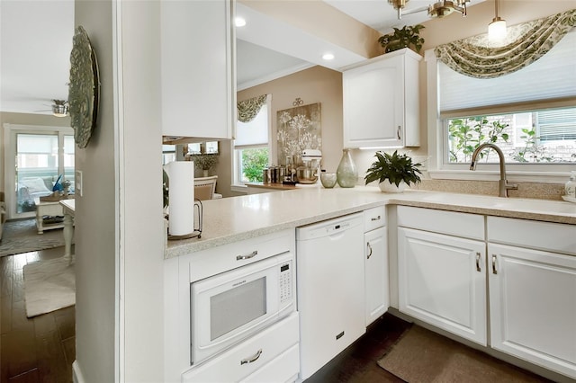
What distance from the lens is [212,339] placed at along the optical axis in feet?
3.63

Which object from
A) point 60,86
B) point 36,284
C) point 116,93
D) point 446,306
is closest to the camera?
point 116,93

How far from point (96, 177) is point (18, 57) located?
340 cm

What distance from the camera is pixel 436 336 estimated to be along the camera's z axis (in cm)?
201

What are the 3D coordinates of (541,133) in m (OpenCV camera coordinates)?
(1.90, -0.43, 2.16)

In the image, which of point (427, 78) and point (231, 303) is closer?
point (231, 303)

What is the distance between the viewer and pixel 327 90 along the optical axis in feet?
11.5

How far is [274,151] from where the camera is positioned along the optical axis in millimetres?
4281

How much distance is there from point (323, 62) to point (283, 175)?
1.56 meters

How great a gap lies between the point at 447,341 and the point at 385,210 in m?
0.96

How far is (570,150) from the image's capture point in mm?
2035

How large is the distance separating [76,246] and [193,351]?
3.19 ft

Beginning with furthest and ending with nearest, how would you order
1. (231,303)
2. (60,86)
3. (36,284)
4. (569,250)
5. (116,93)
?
(60,86), (36,284), (569,250), (231,303), (116,93)

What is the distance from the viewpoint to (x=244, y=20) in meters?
1.95

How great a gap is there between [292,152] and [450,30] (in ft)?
7.15

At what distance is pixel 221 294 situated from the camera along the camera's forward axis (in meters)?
1.14

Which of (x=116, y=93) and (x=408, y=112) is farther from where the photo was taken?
(x=408, y=112)

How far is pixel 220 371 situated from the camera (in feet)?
3.67

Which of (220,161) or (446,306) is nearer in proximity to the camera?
(446,306)

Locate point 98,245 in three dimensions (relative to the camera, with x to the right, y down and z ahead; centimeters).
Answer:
(-74, 21, 112)

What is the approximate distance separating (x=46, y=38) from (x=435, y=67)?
3.68 meters

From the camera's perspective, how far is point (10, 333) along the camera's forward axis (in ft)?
6.93

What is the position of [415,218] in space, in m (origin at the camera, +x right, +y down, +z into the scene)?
(0.89, 0.19, 2.02)
